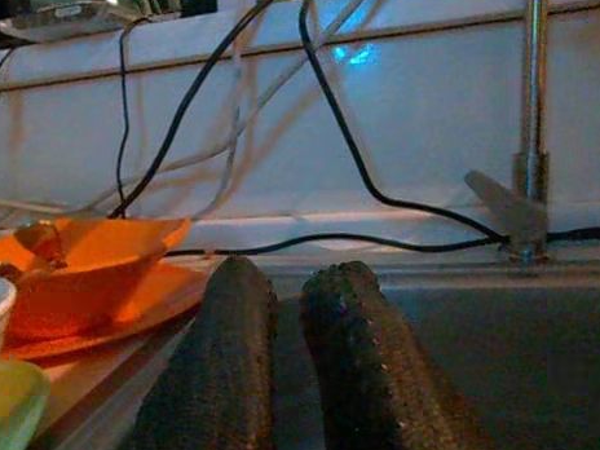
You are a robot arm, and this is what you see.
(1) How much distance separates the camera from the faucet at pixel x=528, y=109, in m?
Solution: 0.416 m
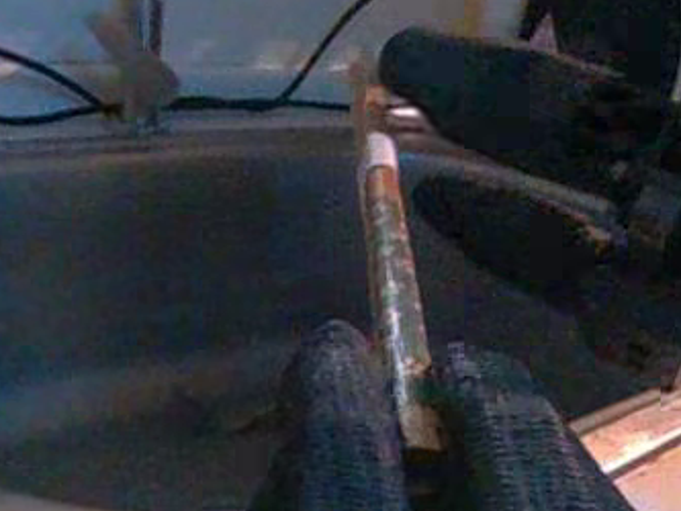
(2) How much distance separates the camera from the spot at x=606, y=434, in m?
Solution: 0.269 m
